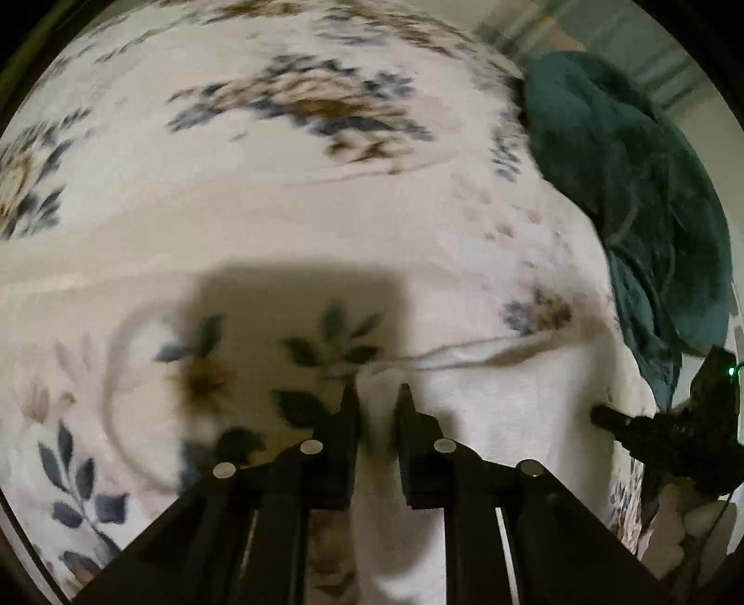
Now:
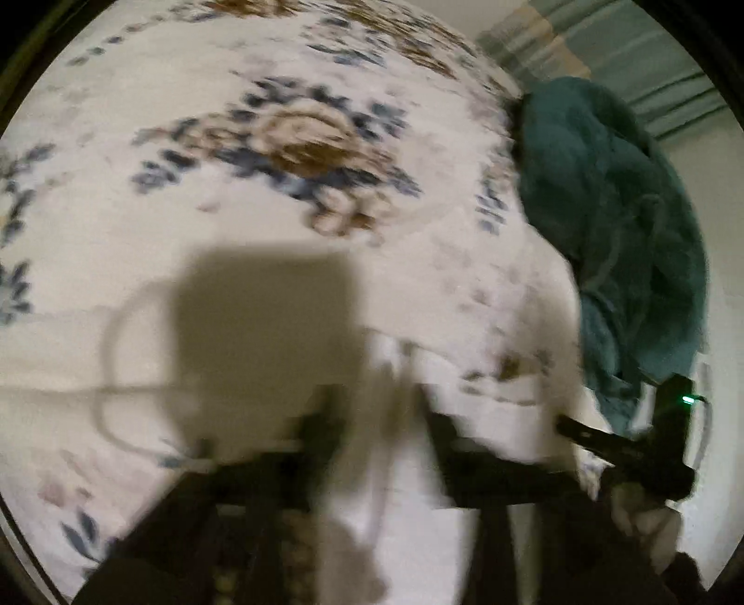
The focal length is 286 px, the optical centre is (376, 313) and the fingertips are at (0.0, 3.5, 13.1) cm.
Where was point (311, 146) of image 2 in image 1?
[327, 101]
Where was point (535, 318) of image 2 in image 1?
[564, 259]
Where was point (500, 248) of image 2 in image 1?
[518, 193]
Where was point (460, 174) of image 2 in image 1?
[470, 128]
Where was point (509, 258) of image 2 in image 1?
[529, 202]
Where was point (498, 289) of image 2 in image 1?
[522, 226]
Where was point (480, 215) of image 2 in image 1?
[494, 164]
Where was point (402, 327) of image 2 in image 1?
[428, 241]
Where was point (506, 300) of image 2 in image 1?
[532, 237]
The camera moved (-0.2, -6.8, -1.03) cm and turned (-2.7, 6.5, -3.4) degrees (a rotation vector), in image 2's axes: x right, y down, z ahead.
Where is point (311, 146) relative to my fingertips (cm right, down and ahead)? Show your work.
In image 1: (327, 101)
Lens distortion: too large to triangulate
Estimated depth ≈ 19.6 cm
Right of the camera ≈ -5.2 cm
Down from the camera ≈ -13.3 cm
Offset = (right, down, depth) - fingertips = (-5.2, -13.3, 19.6) - (0.0, 3.5, 13.1) = (-5.2, -16.8, 6.5) cm
Is that point where the fingertips would close? no
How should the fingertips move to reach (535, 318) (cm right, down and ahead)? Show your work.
In image 1: (564, 259)
Lens distortion: too large to triangulate
Estimated depth ≈ 30.3 cm
Right of the camera ≈ 19.0 cm
Down from the camera ≈ 0.5 cm
Offset = (right, down, depth) - fingertips = (19.0, 0.5, 30.3) - (0.0, 3.5, 13.1) = (19.0, -3.0, 17.2) cm
Is that point where the fingertips would close? no
